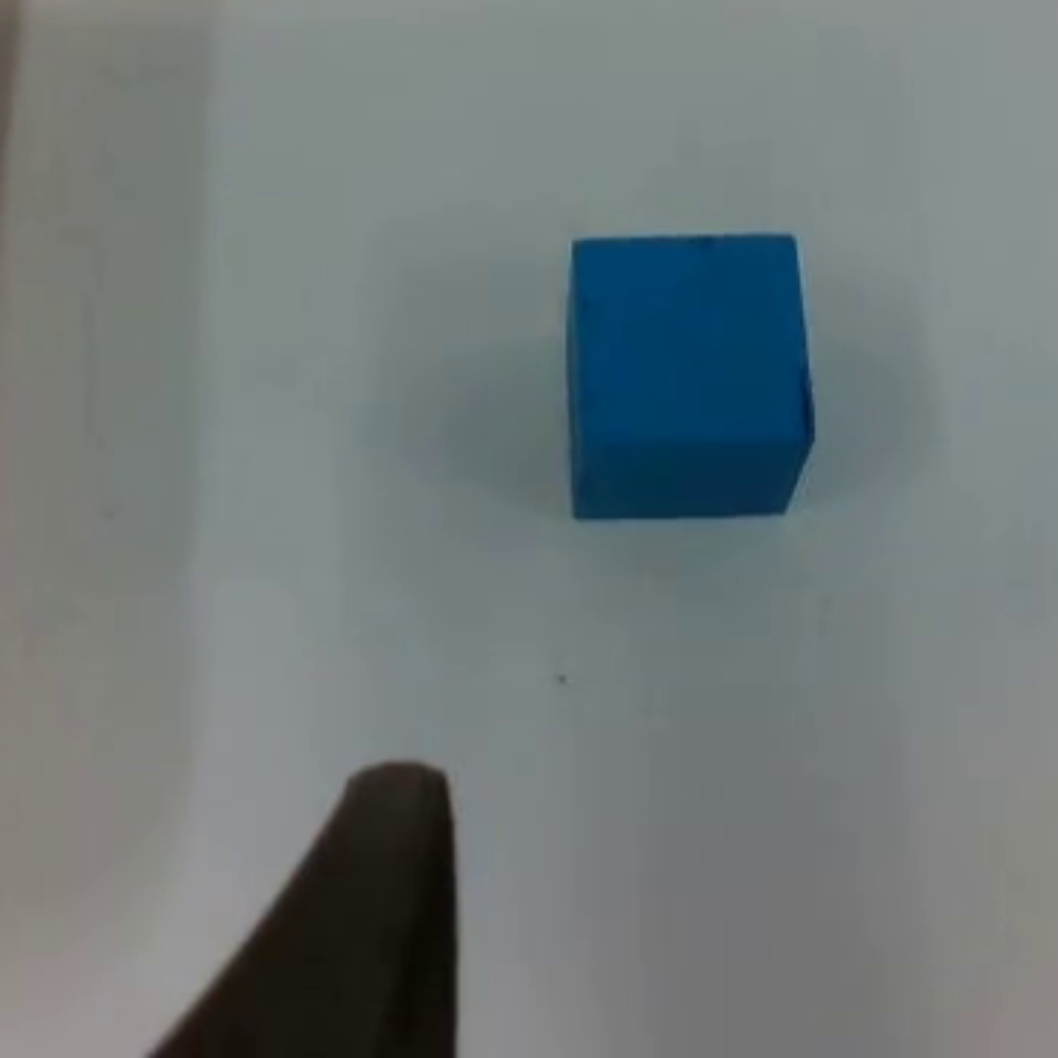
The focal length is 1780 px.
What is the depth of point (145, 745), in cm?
39.3
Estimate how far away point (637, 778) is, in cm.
39.1
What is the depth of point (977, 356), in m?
0.437
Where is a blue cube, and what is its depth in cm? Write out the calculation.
Position in the image: (687, 376)
Edge pixels: (686, 235), (693, 516)
Span in pixels = sqrt((693 - 686)^2 + (516 - 235)^2) = 281 px
Real span ≈ 6.5 cm
Distance from the camera = focal length * real span / span in pixels = 1780 * 6.5 / 281 = 41.2 cm
